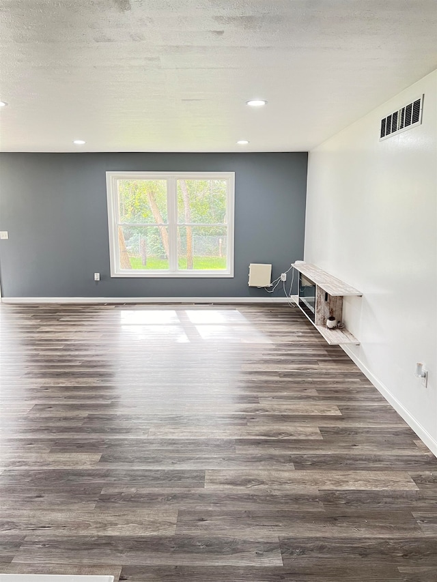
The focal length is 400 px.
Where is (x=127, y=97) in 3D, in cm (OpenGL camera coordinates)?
(-69, 147, -307)

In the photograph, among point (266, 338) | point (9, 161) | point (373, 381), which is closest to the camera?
point (373, 381)

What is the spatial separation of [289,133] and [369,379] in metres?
2.84

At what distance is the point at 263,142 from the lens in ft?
17.3

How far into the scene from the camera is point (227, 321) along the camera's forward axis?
561 cm

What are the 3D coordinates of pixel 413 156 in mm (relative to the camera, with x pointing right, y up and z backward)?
(1403, 968, -2895)

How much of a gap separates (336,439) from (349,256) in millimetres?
2193

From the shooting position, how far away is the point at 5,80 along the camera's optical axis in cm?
261

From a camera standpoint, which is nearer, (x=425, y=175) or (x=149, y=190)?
(x=425, y=175)

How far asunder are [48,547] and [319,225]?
4.88m

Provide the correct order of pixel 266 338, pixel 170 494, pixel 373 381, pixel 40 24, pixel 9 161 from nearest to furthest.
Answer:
pixel 40 24 < pixel 170 494 < pixel 373 381 < pixel 266 338 < pixel 9 161

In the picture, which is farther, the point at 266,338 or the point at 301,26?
the point at 266,338

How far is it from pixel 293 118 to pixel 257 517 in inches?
132

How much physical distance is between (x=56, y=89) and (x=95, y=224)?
150 inches

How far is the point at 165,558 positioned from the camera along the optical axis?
1.78 meters

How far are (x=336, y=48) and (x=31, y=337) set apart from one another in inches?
175

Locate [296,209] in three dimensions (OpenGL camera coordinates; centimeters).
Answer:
(126, 132, -646)

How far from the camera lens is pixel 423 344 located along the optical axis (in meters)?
2.71

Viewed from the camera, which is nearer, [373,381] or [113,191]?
[373,381]

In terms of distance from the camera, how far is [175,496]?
2.17m

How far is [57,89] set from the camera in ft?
9.27

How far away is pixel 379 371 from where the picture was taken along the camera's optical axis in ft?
11.5

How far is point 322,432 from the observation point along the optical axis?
9.20 ft
